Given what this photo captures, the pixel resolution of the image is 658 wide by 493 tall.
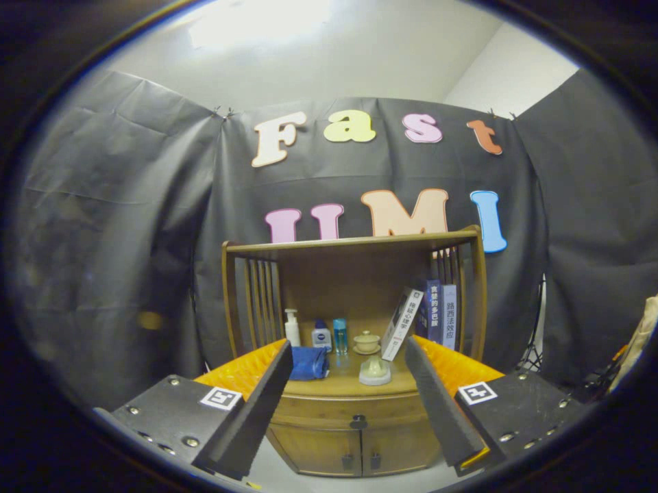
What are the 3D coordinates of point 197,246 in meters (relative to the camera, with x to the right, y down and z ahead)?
(-0.535, -0.004, 0.796)

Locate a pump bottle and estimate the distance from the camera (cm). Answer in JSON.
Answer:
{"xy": [293, 326], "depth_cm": 66.9}

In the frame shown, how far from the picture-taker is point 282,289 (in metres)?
0.774

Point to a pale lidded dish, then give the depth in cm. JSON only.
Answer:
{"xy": [374, 372], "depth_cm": 42.6}

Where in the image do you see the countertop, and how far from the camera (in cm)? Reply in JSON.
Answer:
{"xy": [333, 382], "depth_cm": 44.9}

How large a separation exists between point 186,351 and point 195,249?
47.1 centimetres

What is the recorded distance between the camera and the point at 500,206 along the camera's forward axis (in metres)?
0.770

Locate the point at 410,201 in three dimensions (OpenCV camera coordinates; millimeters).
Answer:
(310, -203, 813)

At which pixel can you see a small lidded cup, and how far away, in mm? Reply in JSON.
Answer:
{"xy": [367, 341], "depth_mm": 609}

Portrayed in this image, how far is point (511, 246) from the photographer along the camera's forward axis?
2.413 feet

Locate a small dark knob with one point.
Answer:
(358, 422)

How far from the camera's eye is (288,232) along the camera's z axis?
85.1 cm

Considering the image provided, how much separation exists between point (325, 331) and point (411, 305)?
11.35 inches

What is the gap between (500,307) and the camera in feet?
2.329

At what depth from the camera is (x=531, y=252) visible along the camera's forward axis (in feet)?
2.323

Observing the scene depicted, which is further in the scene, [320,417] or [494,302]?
[494,302]

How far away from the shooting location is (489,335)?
0.701 metres

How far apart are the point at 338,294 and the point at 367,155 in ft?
2.111

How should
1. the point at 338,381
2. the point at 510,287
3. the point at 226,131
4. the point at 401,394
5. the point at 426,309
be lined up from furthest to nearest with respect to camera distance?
the point at 226,131, the point at 510,287, the point at 426,309, the point at 338,381, the point at 401,394

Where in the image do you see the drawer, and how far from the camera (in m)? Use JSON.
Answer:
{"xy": [324, 418], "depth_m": 0.363}

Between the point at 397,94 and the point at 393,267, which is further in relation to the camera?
the point at 397,94

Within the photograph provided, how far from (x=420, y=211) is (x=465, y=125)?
0.667m

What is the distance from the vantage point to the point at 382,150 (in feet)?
2.798
